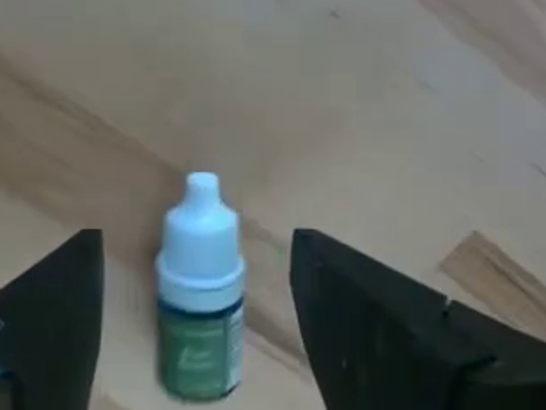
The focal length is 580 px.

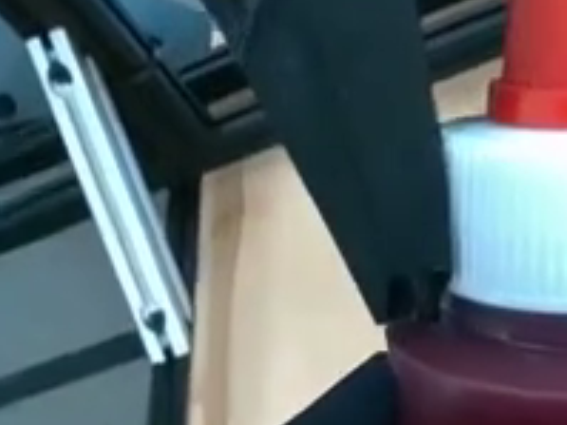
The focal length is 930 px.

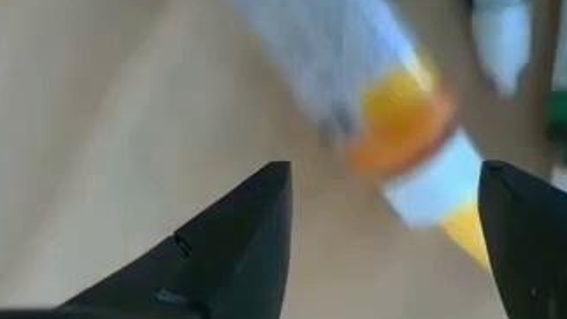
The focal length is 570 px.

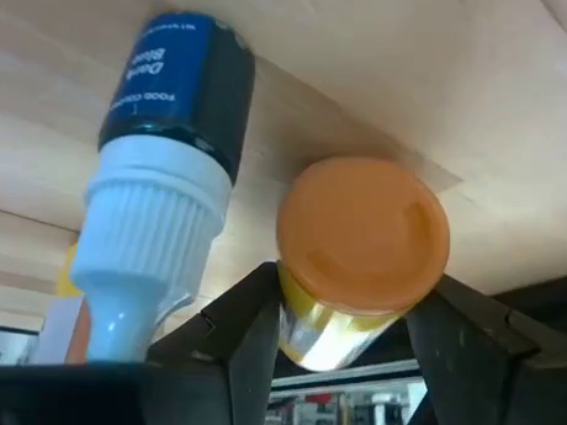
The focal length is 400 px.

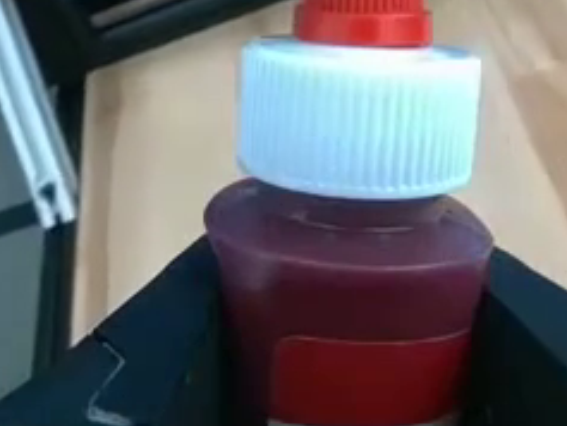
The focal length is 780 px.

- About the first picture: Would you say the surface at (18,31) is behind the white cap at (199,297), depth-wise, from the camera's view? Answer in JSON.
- {"estimate": false}
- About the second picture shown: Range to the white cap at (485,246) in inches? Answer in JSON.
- {"estimate_in": 3.2}
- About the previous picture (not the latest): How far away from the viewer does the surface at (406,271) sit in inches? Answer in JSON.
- {"estimate_in": 2.9}
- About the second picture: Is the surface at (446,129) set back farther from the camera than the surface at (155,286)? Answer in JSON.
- {"estimate": false}
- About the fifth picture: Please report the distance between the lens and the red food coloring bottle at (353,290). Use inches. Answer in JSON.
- {"estimate_in": 3.2}
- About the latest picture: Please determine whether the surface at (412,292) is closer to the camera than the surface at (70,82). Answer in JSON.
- {"estimate": true}
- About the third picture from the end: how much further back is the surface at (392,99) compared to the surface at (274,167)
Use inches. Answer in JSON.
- {"estimate_in": 1.3}
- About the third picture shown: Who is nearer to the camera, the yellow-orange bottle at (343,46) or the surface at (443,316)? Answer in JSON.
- {"estimate": "yellow-orange bottle at (343,46)"}
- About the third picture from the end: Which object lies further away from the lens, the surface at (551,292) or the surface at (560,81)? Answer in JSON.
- {"estimate": "surface at (560,81)"}
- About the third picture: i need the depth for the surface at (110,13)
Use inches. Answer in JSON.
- {"estimate_in": 6.6}
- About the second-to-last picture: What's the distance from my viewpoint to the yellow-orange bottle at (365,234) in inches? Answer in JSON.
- {"estimate_in": 3.0}
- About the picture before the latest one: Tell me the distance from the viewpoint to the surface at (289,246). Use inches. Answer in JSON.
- {"estimate_in": 3.0}
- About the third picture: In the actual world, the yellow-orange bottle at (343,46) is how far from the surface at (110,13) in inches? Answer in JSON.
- {"estimate_in": 2.9}
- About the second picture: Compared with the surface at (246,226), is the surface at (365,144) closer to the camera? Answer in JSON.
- {"estimate": true}
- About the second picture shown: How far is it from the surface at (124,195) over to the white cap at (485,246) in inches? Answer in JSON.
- {"estimate_in": 14.5}
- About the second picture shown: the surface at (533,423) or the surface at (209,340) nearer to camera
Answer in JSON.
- {"estimate": "surface at (533,423)"}
